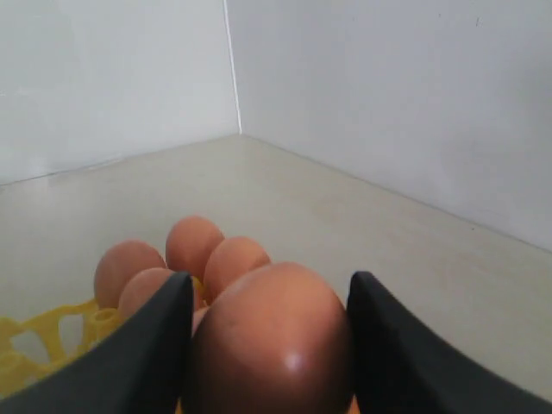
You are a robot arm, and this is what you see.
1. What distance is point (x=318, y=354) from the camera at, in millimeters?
It's about 94 mm away.
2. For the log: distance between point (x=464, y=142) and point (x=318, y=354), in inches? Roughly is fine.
I'd say 13 in.
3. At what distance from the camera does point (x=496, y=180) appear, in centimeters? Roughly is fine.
37 cm or so.
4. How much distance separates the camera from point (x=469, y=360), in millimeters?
That's 79 mm.
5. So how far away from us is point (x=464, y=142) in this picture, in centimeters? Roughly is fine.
Depth: 38 cm.
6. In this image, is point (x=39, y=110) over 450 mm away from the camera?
Yes.
